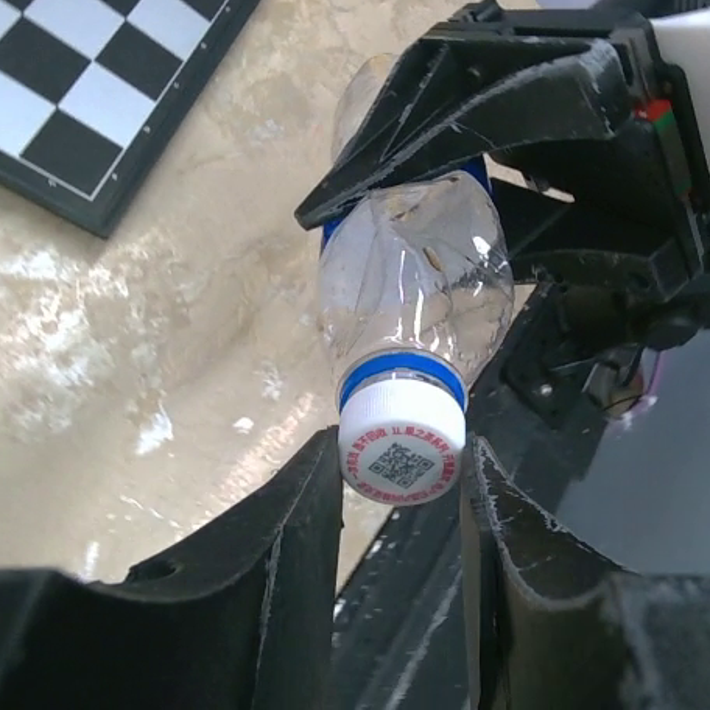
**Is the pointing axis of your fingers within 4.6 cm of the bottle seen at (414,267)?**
yes

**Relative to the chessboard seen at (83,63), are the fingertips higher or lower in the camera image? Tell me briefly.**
In the camera image, the fingertips appear lower than the chessboard seen at (83,63).

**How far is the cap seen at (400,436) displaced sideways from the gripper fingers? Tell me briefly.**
Should be 0.1 cm to the right.

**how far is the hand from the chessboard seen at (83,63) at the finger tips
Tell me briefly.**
Something like 29.9 cm.

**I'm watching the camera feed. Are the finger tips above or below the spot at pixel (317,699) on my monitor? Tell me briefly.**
The finger tips appear above the spot at pixel (317,699) in the frame.

